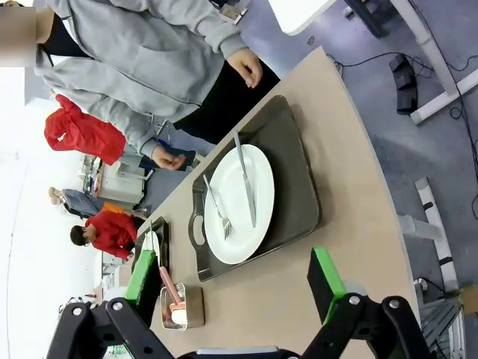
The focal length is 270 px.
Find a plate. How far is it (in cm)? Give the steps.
Pixel: (234, 250)
Opposite edges: (229, 263), (249, 145)
Size in pixels = sqrt((249 - 229)^2 + (263 - 145)^2) = 120 px
Physical size: about 25.7 cm
Depth = focal length * physical size / size in pixels = 270 * 25.7 / 120 = 57.8 cm
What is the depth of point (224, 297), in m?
0.58
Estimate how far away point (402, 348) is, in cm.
6.8
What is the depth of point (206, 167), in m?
0.73
